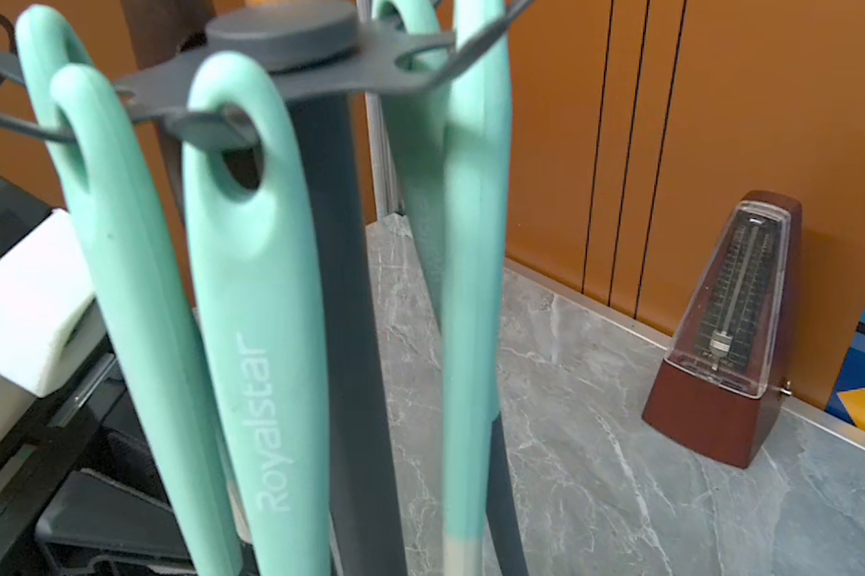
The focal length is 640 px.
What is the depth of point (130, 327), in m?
0.112
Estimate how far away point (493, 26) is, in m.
0.101
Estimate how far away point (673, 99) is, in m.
0.604
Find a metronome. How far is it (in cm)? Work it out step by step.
Position in the image: (719, 387)
Endpoints: (691, 450), (801, 210)
Size in pixels = sqrt((801 - 691)^2 + (450 - 210)^2) = 264 px
Actual size: about 20.2 cm
Depth = focal length * actual size / size in pixels = 640 * 20.2 / 264 = 49.0 cm
